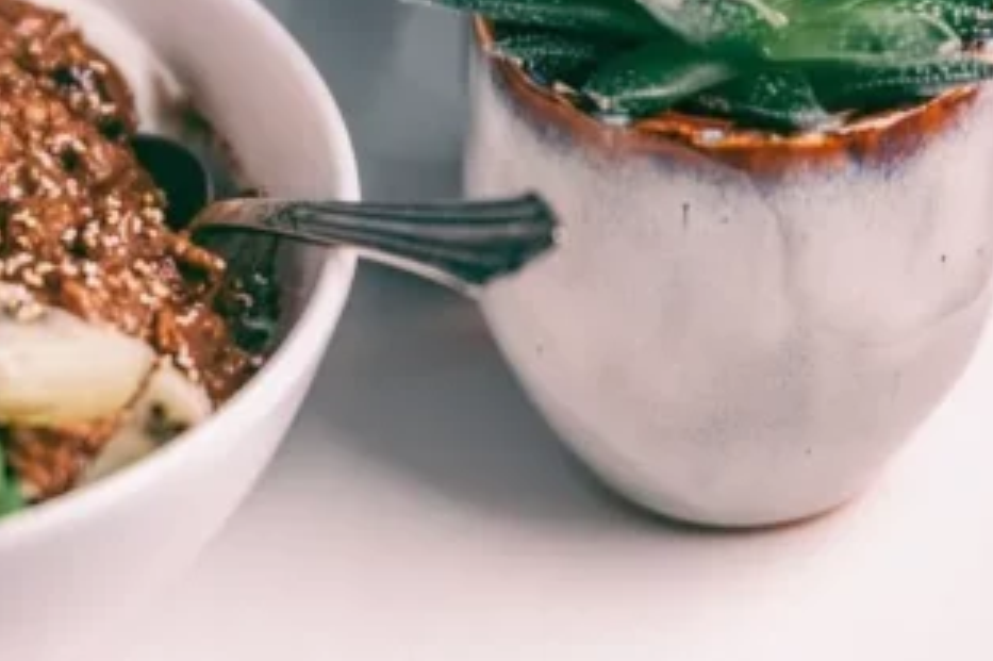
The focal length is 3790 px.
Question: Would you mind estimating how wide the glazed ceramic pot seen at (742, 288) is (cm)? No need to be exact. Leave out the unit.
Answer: 7

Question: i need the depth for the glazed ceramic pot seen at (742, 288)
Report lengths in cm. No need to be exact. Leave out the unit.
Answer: 50

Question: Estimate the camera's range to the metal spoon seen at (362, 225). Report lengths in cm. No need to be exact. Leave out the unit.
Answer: 51

